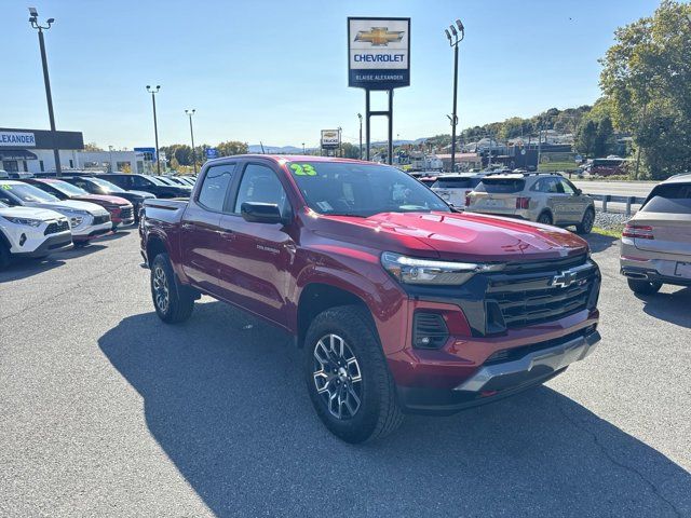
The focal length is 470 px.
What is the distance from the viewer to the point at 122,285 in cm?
801

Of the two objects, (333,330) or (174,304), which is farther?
(174,304)

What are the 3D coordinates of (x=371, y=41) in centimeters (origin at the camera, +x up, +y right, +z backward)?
(1038, 126, -2244)

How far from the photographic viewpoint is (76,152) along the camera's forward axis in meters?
59.3

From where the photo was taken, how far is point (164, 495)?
268cm

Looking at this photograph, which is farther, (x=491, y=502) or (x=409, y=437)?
(x=409, y=437)

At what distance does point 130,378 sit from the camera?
4277 millimetres

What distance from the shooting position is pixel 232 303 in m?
4.65

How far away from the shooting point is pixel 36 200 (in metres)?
11.4

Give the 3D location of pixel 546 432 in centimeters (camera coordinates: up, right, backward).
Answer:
(-124, 144, -336)

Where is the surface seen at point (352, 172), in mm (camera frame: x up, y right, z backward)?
(820, 66, -4438)

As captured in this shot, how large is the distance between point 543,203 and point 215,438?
405 inches

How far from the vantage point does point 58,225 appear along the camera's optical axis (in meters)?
9.98

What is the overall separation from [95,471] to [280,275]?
70.7 inches

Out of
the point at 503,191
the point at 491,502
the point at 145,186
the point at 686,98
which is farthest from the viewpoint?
the point at 686,98

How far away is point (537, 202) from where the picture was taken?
11.3m

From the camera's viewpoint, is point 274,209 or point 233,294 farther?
point 233,294

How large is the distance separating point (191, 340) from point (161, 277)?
3.39 ft

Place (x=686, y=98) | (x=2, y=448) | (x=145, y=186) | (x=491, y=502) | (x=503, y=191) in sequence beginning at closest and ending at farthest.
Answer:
(x=491, y=502) < (x=2, y=448) < (x=503, y=191) < (x=145, y=186) < (x=686, y=98)

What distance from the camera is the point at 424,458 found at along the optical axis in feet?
10.1

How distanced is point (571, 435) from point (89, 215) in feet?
38.8

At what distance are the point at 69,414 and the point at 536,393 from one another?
373cm

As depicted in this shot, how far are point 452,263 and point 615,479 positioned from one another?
1634 mm
